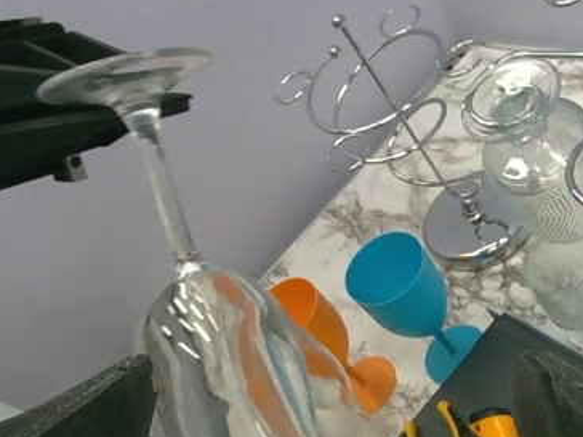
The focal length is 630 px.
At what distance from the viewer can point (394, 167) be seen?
93.5 cm

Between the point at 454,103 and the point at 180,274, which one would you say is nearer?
the point at 180,274

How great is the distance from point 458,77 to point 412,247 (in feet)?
1.632

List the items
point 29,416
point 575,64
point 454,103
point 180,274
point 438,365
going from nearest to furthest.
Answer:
1. point 29,416
2. point 180,274
3. point 438,365
4. point 575,64
5. point 454,103

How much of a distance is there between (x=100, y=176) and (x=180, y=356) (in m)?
0.656

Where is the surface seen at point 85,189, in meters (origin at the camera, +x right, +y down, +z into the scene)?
(-0.266, -0.035, 0.859)

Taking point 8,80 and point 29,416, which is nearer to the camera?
point 29,416

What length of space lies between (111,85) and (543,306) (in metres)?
0.429

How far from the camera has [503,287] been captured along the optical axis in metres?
0.677

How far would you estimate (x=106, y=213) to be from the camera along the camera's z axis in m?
0.880

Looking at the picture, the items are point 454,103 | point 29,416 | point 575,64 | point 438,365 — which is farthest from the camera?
point 454,103

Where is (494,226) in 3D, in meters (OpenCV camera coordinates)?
(0.239, 0.009, 0.723)

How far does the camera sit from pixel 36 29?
0.312 metres

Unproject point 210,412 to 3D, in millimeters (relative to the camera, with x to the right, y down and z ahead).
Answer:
(-31, 75, 241)

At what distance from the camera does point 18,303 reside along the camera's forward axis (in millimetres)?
860

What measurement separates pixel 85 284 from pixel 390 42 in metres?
0.578

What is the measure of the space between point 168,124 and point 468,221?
42.1 centimetres

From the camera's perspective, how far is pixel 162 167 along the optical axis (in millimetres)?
270

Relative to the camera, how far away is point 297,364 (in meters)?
0.260

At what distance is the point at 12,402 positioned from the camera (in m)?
0.892

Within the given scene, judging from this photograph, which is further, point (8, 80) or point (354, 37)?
point (354, 37)

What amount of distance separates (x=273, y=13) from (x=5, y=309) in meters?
0.536

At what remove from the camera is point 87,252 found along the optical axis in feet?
2.898
